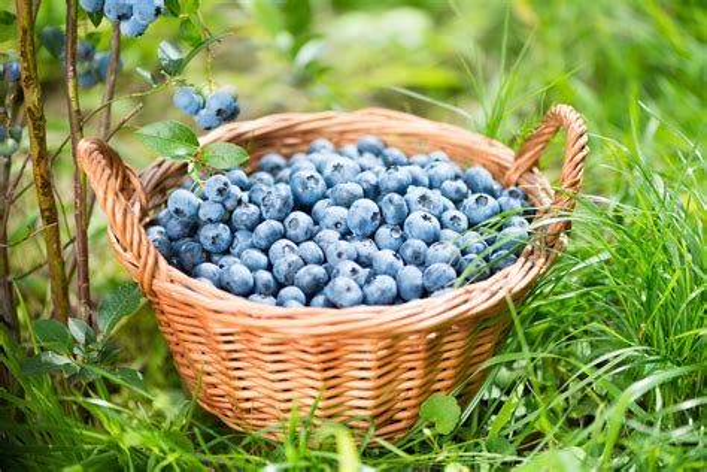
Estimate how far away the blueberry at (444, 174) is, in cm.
95.2
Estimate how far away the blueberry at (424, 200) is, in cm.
91.3
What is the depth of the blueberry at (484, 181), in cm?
96.2
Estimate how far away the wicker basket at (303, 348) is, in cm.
86.6
